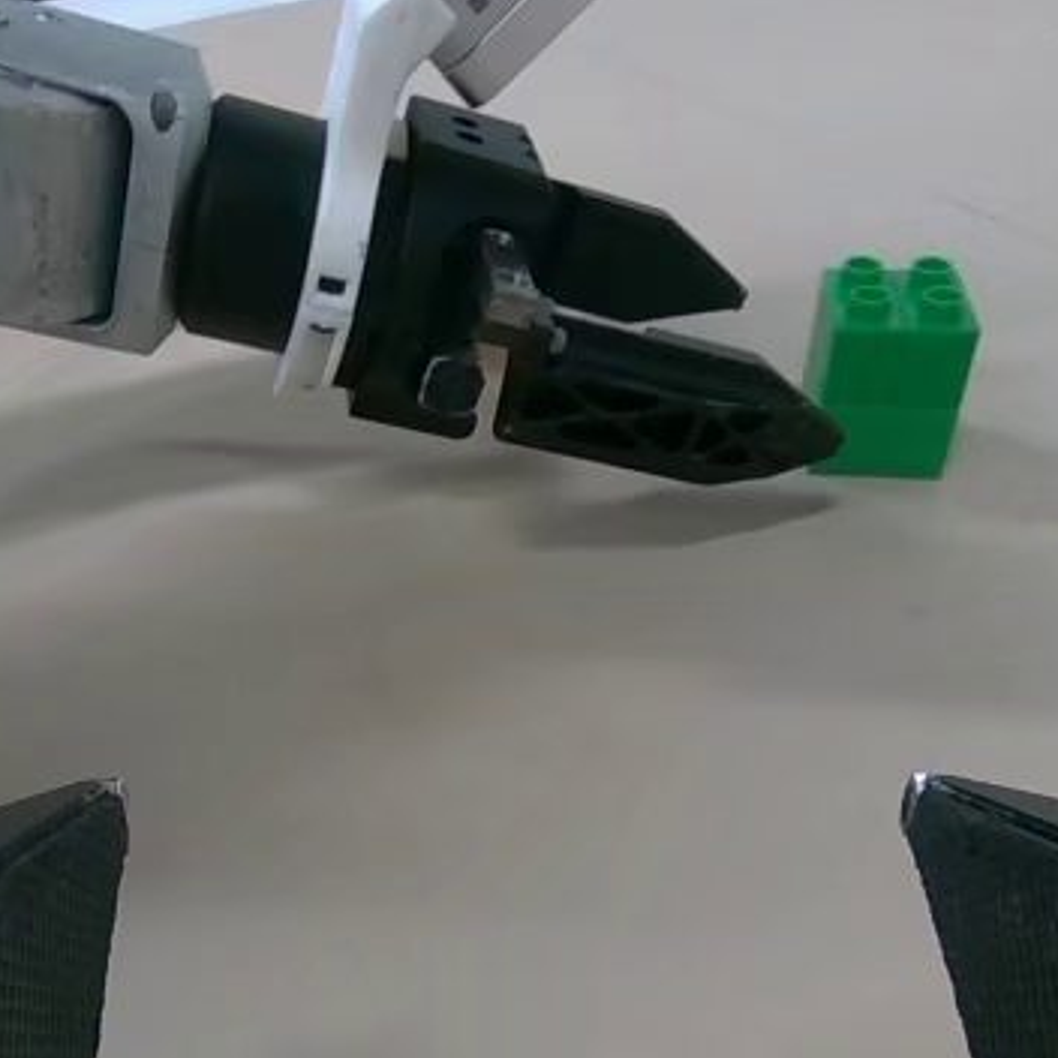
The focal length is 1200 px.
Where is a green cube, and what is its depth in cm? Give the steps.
Location: (894, 371)
Edge pixels: (884, 475), (896, 268)
Apparent size = √((896 − 884)² + (475 − 268)²) = 207 px
True size ≈ 4.7 cm
Depth = focal length × true size / apparent size = 1200 × 4.7 / 207 = 27.2 cm
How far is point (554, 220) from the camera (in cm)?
25.0
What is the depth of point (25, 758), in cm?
22.6
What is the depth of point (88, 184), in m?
0.221
